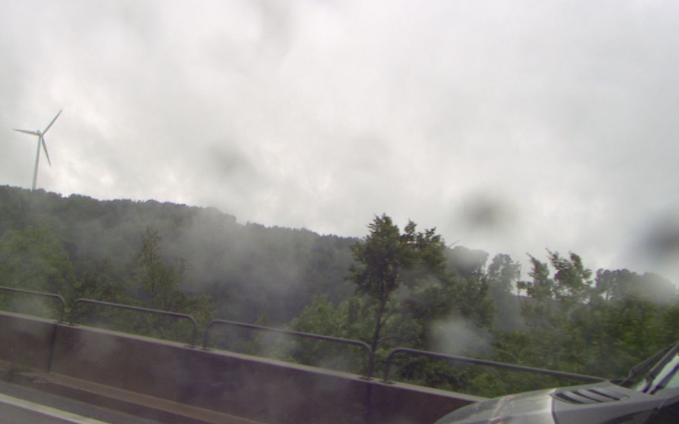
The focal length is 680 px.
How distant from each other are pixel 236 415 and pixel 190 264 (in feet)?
52.6

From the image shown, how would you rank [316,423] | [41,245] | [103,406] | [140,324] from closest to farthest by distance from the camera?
1. [316,423]
2. [103,406]
3. [140,324]
4. [41,245]

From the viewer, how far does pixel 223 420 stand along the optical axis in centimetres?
786

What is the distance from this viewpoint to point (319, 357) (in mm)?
20029

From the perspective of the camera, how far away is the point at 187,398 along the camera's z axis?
8.41 m

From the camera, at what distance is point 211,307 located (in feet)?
80.7

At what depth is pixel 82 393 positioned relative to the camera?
8355mm

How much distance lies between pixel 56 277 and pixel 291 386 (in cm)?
2445

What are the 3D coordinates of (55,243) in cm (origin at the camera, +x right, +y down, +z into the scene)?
(-1352, 134, 3131)

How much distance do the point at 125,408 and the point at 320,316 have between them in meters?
11.6

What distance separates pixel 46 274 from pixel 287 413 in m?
25.1

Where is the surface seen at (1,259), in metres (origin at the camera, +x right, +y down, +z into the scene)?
(-15.97, 2.02, 30.69)

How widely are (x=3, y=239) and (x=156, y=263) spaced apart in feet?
37.3

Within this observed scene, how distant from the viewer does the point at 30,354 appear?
9.58 meters

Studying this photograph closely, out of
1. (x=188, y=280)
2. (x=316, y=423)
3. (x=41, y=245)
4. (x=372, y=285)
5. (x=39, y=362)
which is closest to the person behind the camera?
(x=316, y=423)

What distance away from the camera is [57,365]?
30.9 ft

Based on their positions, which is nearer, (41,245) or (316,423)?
(316,423)

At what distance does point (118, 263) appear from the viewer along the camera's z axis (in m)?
18.2

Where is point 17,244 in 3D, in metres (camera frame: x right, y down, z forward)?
(-15.10, 1.37, 30.63)

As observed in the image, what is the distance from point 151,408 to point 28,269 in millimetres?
24850

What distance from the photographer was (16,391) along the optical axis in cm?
845

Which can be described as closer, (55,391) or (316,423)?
(316,423)

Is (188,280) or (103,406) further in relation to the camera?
(188,280)
